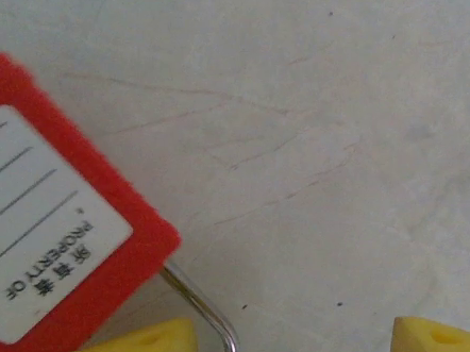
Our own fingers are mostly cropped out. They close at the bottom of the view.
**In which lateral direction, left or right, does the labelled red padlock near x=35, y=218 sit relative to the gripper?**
Aligning the TCP with the labelled red padlock near x=35, y=218 requires a shift to the left.

